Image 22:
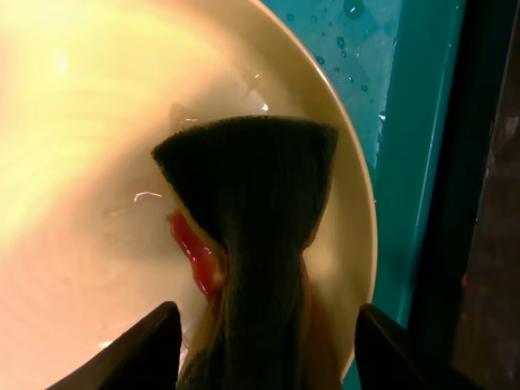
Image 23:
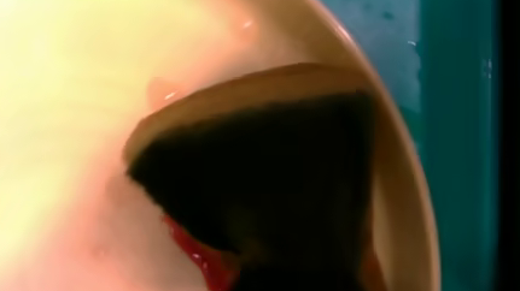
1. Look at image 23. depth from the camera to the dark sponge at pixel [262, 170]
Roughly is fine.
98 millimeters
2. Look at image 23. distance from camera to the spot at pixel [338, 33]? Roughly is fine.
98 millimeters
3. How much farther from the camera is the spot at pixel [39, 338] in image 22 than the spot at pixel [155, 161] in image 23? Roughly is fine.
22 millimeters
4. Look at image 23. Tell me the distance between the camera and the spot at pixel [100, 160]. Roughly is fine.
110 millimeters
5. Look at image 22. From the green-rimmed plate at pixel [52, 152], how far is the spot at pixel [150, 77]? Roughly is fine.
41 millimeters
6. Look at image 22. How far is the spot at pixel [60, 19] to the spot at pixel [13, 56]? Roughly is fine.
19 millimeters
